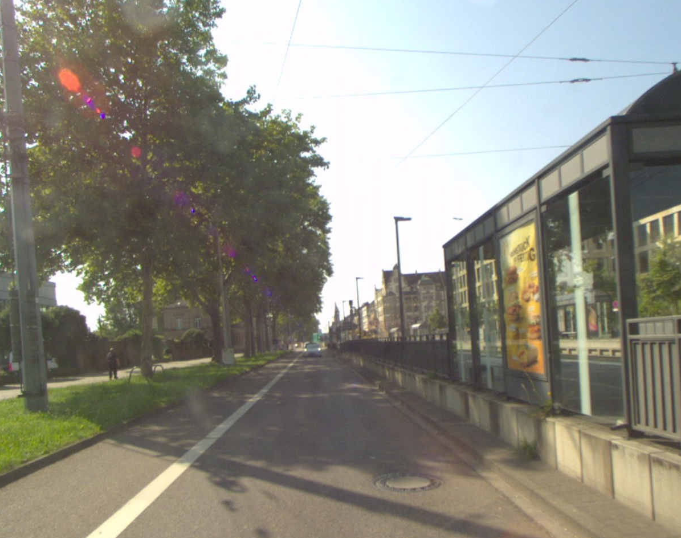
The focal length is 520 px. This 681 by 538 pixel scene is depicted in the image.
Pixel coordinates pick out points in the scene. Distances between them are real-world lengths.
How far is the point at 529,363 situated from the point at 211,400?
11.1 metres

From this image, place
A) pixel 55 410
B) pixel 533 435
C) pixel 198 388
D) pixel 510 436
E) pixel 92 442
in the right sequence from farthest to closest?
pixel 198 388
pixel 55 410
pixel 92 442
pixel 510 436
pixel 533 435

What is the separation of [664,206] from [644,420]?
12.1ft

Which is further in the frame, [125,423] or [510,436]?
[125,423]

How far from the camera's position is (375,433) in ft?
27.7

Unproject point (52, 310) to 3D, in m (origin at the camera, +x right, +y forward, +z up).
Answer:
(-18.57, 32.57, -2.69)

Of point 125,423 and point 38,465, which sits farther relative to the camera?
point 125,423

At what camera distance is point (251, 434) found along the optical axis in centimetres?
895

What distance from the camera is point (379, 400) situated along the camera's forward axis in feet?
44.1

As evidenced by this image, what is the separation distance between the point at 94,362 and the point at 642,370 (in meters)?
37.6

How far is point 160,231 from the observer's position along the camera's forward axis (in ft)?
61.4

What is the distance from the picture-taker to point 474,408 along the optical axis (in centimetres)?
760

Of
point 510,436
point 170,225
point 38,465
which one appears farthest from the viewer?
point 170,225

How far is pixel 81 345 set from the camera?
3354 cm

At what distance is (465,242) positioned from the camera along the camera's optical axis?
8.37m

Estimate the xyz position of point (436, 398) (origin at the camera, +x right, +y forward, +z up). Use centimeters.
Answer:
(188, 1003, -257)

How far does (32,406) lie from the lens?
11627 millimetres

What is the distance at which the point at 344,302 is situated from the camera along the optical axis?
151 feet

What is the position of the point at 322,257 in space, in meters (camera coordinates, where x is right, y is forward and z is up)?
(-1.89, 52.97, 0.94)

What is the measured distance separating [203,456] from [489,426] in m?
4.15

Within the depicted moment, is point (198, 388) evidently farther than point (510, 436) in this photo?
Yes

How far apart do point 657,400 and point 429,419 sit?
5761 mm

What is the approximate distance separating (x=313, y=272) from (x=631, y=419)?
47379mm
